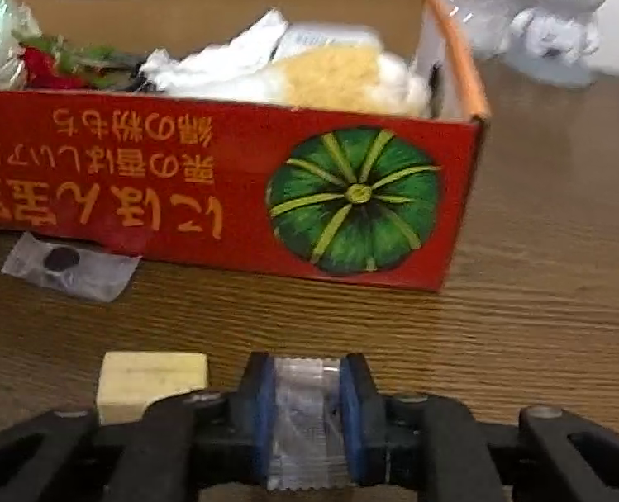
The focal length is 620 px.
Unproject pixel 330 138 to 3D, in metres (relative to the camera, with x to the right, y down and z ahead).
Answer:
(0.007, -0.035, 0.189)

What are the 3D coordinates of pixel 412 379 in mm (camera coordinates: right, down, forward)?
(33, 41, 190)

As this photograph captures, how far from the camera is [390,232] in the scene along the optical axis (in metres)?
0.207

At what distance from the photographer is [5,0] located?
1.108 feet

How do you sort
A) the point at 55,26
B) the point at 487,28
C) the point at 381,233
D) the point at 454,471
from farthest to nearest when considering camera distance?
the point at 487,28, the point at 55,26, the point at 381,233, the point at 454,471

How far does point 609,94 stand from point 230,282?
0.381 m

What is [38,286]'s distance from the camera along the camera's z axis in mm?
213

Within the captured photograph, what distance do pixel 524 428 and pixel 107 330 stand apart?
0.149 metres

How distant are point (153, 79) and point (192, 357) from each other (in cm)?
20.8

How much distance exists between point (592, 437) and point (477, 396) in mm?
105

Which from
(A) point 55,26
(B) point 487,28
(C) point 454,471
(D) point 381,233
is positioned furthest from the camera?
(B) point 487,28

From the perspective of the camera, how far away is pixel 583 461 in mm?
73

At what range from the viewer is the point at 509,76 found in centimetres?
45.9

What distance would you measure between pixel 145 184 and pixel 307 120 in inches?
2.47

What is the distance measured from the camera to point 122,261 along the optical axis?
0.728 ft

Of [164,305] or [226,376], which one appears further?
[164,305]

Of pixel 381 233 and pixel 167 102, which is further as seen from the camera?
pixel 381 233

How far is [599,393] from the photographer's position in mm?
185

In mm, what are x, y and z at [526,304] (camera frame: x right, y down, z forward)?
(82, 21, 223)

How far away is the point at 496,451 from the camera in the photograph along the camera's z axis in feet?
0.283

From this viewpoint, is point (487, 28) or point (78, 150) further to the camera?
point (487, 28)

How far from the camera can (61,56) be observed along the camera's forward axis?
33.6 cm
